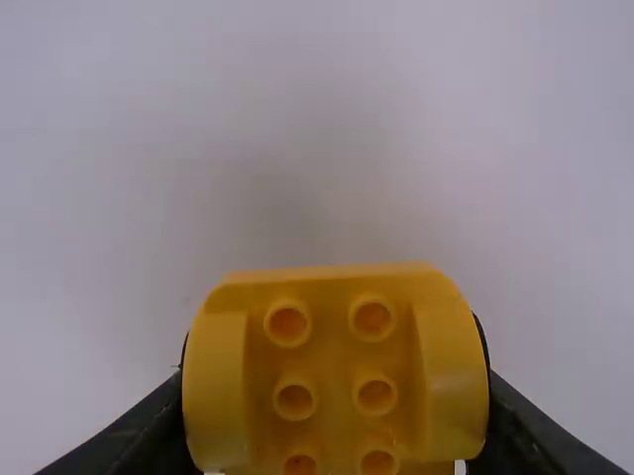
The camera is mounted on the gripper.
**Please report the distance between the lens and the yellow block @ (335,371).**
That's 7.6 cm.

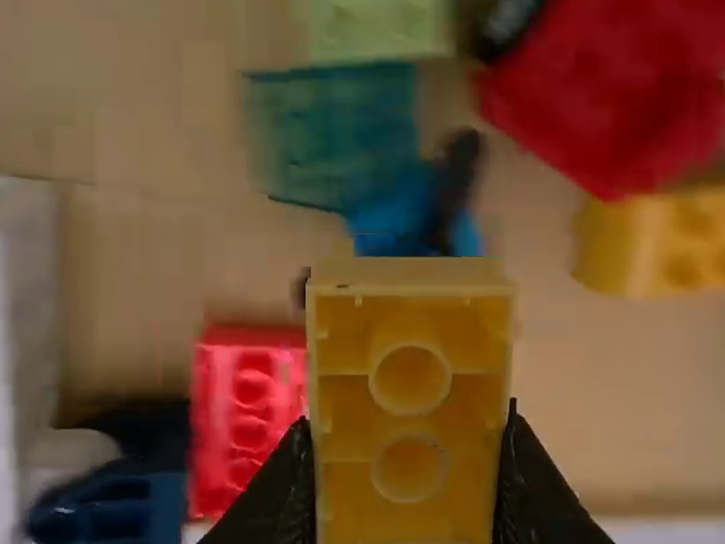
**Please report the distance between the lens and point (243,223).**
That's 14.7 cm.

